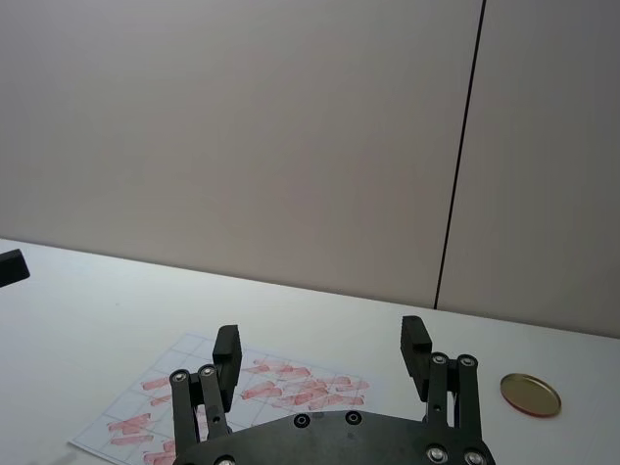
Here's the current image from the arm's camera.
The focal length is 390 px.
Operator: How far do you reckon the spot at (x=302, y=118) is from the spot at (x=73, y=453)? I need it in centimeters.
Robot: 51.8
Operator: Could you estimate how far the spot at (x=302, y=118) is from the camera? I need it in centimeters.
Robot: 61.3
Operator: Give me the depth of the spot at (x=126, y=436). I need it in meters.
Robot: 0.398
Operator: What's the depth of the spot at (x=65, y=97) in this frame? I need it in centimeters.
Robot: 69.9
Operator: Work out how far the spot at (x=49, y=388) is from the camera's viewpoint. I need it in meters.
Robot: 0.457
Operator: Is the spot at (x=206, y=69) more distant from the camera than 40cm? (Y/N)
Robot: Y.
